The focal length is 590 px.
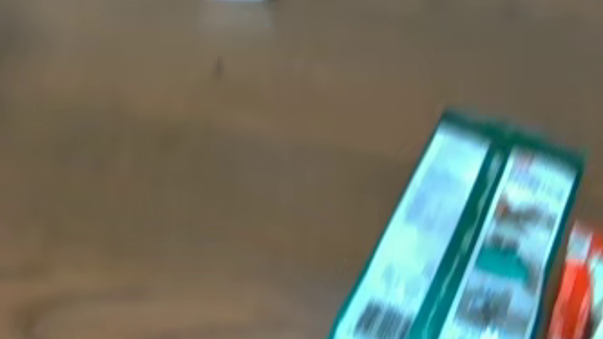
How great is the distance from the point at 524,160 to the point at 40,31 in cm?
52.4

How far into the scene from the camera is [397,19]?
679 mm

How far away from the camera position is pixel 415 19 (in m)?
0.680

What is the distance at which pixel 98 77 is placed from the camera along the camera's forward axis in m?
0.608

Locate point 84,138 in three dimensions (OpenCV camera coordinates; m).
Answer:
(-0.201, -0.028, 0.554)

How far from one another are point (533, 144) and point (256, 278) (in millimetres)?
286

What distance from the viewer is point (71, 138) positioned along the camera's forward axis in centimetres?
55.4

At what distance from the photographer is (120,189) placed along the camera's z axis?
51.6 cm

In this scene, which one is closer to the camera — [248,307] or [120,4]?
[248,307]

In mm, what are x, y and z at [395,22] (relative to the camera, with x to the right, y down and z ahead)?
(109, -169, 674)

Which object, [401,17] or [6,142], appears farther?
[401,17]

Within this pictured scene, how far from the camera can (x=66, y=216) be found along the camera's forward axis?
0.497 metres

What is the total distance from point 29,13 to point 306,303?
477 millimetres

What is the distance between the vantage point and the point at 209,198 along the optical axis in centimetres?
50.9

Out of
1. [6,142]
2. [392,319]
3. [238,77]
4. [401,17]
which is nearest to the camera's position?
[392,319]

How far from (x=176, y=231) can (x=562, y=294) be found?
311 millimetres

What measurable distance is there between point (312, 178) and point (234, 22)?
9.52 inches

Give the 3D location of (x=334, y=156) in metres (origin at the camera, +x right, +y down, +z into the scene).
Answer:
(0.031, -0.012, 0.541)

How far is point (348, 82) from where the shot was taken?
60.6cm

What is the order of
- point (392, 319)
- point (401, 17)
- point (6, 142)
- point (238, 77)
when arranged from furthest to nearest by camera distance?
point (401, 17)
point (238, 77)
point (6, 142)
point (392, 319)

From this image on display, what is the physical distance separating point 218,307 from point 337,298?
91 millimetres

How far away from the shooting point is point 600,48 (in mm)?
650

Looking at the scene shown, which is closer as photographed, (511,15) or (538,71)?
(538,71)
